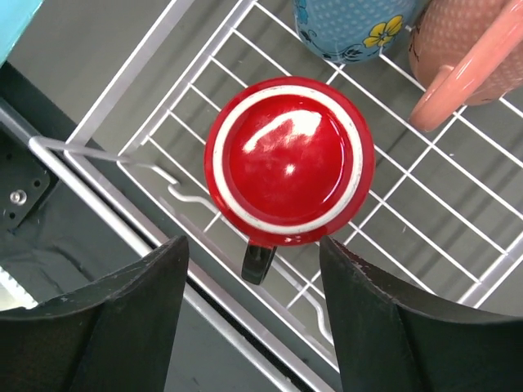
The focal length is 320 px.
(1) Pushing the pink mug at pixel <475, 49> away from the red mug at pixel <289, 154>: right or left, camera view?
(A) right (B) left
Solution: A
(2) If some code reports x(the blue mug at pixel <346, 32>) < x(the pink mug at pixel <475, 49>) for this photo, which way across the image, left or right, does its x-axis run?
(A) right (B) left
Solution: A
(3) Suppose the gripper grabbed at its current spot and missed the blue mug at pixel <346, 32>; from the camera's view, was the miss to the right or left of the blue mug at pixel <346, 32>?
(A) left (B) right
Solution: A
